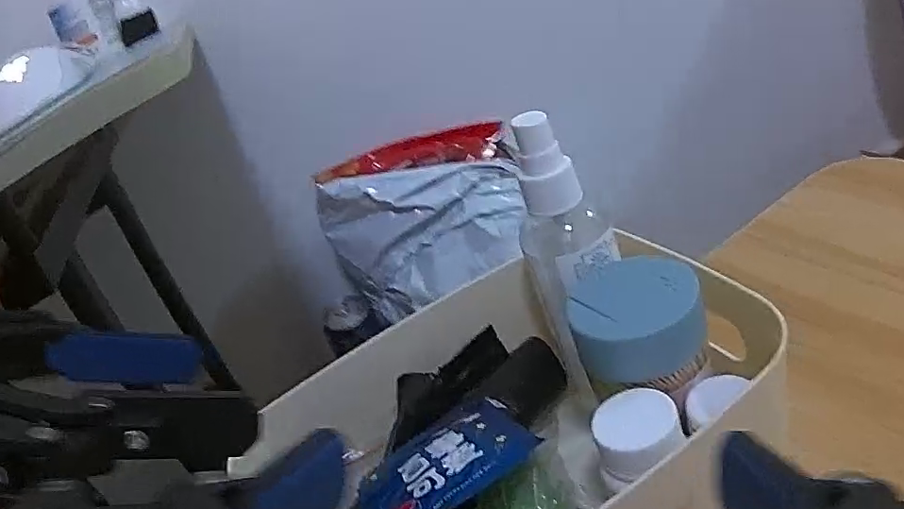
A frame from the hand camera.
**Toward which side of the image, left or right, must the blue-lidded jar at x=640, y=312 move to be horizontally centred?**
Left.

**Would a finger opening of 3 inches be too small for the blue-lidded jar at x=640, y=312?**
No.

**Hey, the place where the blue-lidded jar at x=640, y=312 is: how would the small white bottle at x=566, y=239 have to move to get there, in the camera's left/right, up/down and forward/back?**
0.9 inches right, then 1.0 inches down, then 1.2 inches back.

